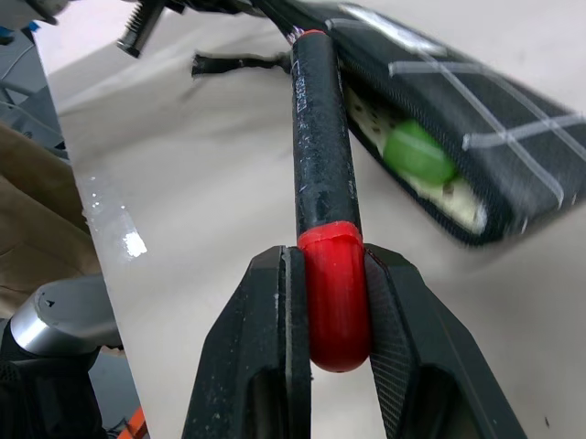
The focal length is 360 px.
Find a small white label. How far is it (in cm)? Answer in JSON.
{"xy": [412, 41], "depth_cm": 14.8}
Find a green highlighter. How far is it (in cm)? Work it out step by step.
Position in the image: (412, 151)
Endpoints: (402, 174), (435, 141)
Size in the image = sqrt((435 - 402)**2 + (174 - 141)**2) = 47 px
Real size ~ 1.7 cm
Depth = focal length * real size / size in the image = 360 * 1.7 / 47 = 13.0 cm
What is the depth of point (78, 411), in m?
0.309
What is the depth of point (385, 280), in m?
0.074
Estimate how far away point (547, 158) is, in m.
0.111
